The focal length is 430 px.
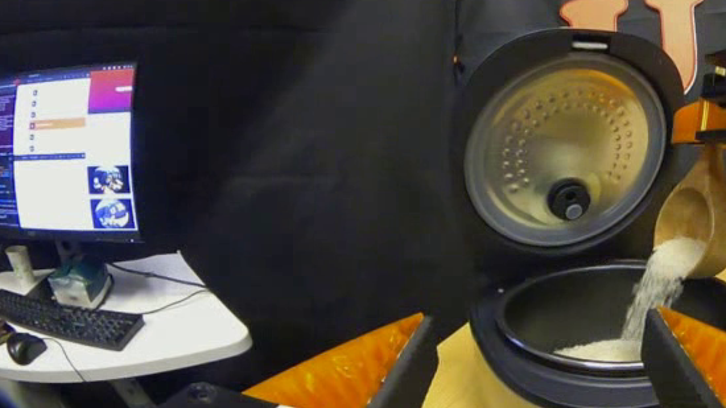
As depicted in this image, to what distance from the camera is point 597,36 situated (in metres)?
0.24

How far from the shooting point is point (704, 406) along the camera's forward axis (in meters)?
0.07

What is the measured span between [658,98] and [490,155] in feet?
0.51

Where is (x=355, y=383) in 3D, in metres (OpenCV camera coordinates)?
(-0.007, 0.058, 0.113)

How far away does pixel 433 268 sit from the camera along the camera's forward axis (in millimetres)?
932

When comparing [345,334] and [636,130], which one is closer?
[636,130]

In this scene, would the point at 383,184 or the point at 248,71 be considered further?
the point at 383,184

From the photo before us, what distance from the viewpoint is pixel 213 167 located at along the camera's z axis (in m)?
0.83

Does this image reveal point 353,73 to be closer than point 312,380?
No

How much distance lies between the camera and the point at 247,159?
85.0cm

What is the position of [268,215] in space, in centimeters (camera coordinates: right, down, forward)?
(-20.0, 3.2, 86.5)

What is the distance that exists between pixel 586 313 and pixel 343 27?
762 millimetres

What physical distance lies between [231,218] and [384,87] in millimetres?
448

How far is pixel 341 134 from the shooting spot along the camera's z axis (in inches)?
34.08

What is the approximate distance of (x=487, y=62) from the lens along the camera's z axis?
259 millimetres

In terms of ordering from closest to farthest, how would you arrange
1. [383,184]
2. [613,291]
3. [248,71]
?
[613,291]
[248,71]
[383,184]

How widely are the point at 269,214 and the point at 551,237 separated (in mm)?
631

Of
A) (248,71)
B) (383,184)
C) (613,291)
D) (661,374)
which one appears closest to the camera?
(661,374)

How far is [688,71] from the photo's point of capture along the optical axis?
0.52 m

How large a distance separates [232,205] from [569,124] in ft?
2.34

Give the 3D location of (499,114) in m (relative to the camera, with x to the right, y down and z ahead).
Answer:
(0.099, -0.075, 0.289)

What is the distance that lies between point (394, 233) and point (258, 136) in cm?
36.5

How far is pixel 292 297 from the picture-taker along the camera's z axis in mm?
892
